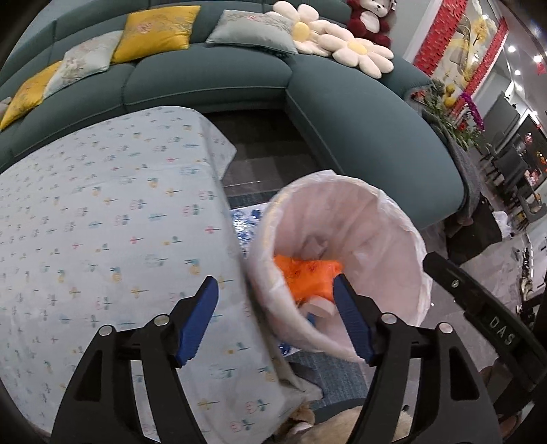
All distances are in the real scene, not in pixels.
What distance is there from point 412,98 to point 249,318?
2.14 meters

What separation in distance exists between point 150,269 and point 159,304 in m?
0.04

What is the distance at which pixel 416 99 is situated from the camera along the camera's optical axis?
134.5 centimetres

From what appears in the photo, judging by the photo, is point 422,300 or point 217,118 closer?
point 422,300

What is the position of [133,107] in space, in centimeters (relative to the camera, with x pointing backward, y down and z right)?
(-58.0, -43.8, -54.0)

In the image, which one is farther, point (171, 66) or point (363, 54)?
point (363, 54)

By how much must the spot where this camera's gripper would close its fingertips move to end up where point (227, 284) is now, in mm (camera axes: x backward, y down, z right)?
(-81, 32, -49)

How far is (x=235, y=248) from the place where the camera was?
24.5cm

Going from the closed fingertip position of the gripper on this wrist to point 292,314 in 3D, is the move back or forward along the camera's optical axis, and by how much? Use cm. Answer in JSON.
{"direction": "forward", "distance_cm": 4.8}

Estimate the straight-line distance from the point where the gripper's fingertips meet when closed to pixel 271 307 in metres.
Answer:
0.08

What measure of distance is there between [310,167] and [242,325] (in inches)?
35.59

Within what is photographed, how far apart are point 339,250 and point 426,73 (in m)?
1.94

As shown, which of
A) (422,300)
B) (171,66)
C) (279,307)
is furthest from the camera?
(171,66)

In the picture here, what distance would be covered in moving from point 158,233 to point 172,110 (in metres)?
0.28

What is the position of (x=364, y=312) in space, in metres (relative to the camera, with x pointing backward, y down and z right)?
(-0.079, 0.039, 0.039)

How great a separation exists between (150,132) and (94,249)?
229mm

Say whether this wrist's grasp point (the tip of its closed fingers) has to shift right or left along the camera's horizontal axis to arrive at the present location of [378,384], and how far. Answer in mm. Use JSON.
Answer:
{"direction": "right", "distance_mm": 31}

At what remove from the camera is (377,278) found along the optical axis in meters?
0.34

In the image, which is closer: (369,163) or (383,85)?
(369,163)

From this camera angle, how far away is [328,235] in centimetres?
39.8

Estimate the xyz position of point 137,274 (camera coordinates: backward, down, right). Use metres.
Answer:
(-0.193, 0.058, -0.151)

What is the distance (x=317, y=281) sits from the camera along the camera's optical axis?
33.9 centimetres

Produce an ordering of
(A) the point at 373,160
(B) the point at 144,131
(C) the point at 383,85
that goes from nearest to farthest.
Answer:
(B) the point at 144,131
(A) the point at 373,160
(C) the point at 383,85

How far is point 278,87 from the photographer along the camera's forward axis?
2.520 feet

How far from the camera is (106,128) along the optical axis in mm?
296

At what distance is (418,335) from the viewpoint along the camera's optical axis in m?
0.06

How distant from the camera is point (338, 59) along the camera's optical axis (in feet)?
2.97
